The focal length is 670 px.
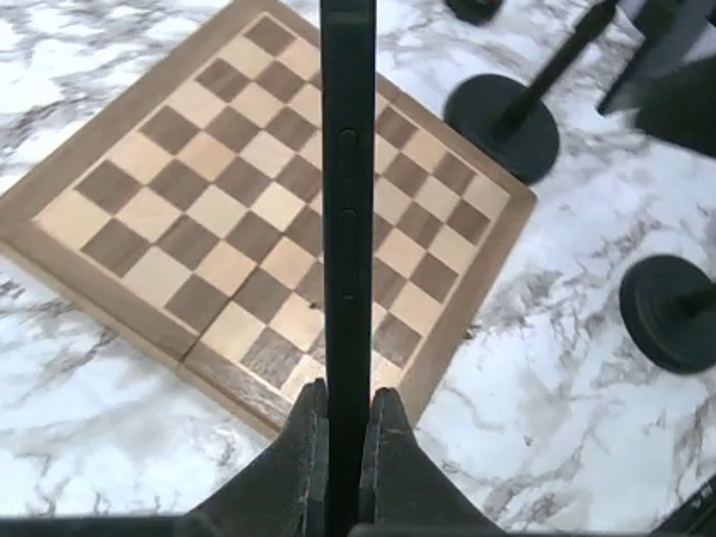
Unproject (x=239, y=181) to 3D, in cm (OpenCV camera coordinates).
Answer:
(-8.0, -5.8, 46.5)

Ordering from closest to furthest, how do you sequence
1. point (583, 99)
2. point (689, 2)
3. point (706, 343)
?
point (689, 2)
point (706, 343)
point (583, 99)

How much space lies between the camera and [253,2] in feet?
1.78

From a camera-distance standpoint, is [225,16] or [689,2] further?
[225,16]

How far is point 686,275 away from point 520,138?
0.19 meters

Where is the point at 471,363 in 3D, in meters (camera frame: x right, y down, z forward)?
(0.085, 0.072, 0.492)

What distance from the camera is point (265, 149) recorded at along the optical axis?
1.588ft

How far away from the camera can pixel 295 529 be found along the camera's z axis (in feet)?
0.24

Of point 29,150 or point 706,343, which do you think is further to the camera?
point 706,343

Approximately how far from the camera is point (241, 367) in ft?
1.34

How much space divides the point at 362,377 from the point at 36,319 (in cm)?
35.0

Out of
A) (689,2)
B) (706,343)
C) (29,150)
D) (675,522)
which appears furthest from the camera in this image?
(706,343)

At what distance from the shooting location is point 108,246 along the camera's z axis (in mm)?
415

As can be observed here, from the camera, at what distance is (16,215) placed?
0.41 metres

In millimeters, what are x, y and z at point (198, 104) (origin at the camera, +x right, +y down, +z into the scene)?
(-111, -114, 482)

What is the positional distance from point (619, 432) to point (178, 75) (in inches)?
16.79

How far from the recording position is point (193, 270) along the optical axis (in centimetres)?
42.6

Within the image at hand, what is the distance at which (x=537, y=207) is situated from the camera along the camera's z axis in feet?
1.92

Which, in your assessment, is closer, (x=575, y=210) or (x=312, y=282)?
(x=312, y=282)

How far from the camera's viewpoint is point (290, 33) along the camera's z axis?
21.30 inches

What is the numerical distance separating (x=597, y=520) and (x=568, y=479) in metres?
0.04

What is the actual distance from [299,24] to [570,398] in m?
0.36

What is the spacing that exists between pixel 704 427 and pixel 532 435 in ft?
0.57
